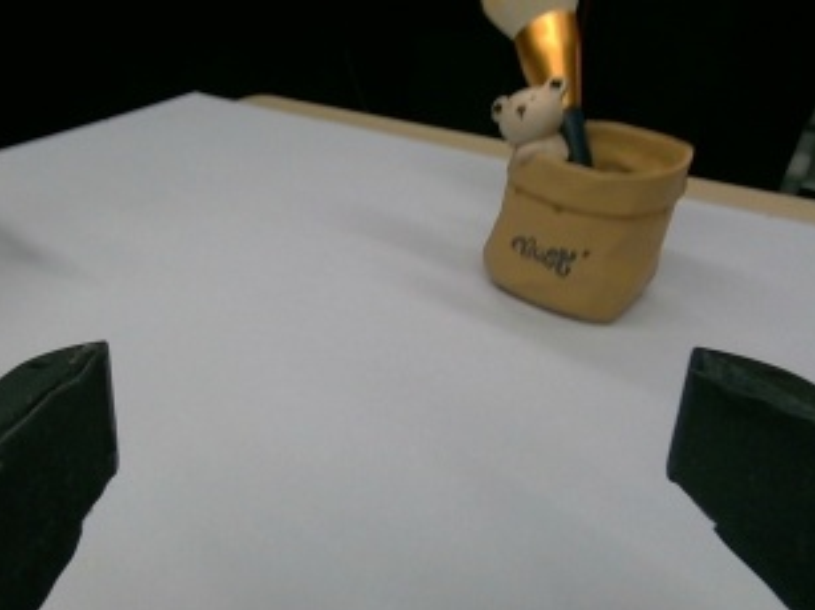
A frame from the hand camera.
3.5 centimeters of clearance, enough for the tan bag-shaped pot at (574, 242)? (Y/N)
N
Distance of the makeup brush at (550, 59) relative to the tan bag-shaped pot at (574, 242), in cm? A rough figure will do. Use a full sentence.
The straight-line distance between the tan bag-shaped pot at (574, 242) and the makeup brush at (550, 59) is 9 centimeters.
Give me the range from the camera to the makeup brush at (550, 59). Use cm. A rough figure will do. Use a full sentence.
The makeup brush at (550, 59) lies at roughly 28 centimeters from the camera.
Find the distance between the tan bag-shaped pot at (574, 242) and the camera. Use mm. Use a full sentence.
The tan bag-shaped pot at (574, 242) appears at a camera distance of 261 millimeters.
